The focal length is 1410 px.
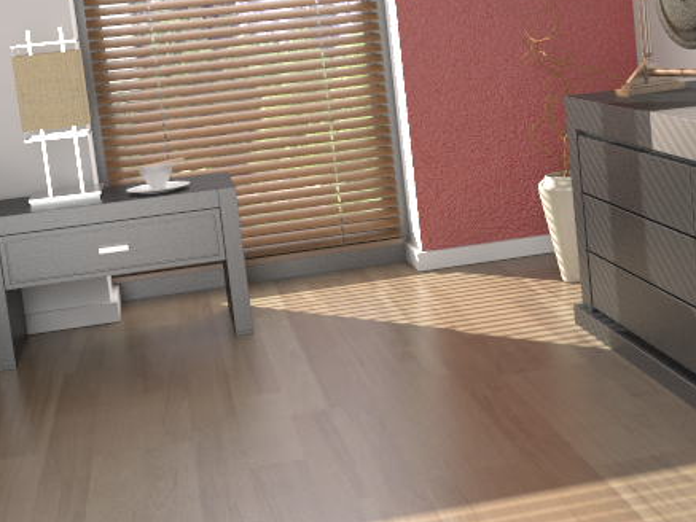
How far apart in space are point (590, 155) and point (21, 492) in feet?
5.02

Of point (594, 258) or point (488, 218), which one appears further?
point (488, 218)

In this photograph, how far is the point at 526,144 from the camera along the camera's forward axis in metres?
4.64

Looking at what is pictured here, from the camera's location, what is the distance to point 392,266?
4.79 meters

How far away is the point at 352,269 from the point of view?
481cm

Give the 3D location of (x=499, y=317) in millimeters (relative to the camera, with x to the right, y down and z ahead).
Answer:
(418, 156, 3892)

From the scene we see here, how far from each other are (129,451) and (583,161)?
51.3 inches

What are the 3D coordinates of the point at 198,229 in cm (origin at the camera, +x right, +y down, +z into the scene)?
(-42, -9, 400)

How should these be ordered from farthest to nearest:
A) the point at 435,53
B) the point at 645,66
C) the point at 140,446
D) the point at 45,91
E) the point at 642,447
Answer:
the point at 435,53 → the point at 45,91 → the point at 645,66 → the point at 140,446 → the point at 642,447

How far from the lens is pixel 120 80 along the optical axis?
15.1 feet

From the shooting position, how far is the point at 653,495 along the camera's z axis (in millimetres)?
2468

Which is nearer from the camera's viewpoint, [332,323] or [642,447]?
[642,447]

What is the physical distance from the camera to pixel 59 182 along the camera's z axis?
14.3 feet

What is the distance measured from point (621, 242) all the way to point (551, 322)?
20.8 inches

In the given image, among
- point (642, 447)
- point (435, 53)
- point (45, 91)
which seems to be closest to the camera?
point (642, 447)

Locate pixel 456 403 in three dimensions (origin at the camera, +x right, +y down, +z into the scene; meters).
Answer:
(0.24, 0.32, 3.15)

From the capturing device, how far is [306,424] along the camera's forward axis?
10.3 ft

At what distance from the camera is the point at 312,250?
4.77 m

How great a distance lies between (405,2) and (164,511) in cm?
227

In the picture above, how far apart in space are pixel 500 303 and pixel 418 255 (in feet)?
2.05

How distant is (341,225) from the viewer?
189 inches

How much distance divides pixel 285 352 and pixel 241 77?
3.95 ft

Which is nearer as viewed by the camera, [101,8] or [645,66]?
[645,66]
